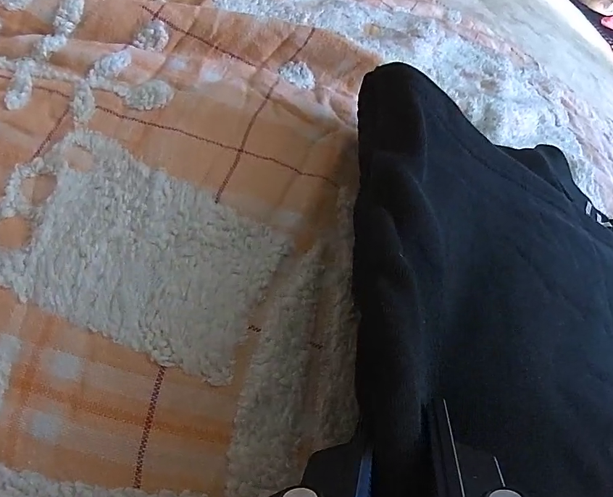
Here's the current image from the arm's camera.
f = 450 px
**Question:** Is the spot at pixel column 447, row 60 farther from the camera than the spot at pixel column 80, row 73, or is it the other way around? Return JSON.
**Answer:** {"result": "spot at pixel column 447, row 60"}

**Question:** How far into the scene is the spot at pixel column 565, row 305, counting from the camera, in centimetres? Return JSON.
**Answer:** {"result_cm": 17.4}

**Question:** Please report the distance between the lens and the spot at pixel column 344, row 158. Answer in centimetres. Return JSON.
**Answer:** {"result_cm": 21.1}

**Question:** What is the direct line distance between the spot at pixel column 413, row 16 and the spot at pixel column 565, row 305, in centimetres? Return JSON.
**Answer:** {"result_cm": 31.7}

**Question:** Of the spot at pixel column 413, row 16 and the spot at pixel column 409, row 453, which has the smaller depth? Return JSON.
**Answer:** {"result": "spot at pixel column 409, row 453"}

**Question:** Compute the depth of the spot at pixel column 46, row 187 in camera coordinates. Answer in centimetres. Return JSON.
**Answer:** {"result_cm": 14.5}

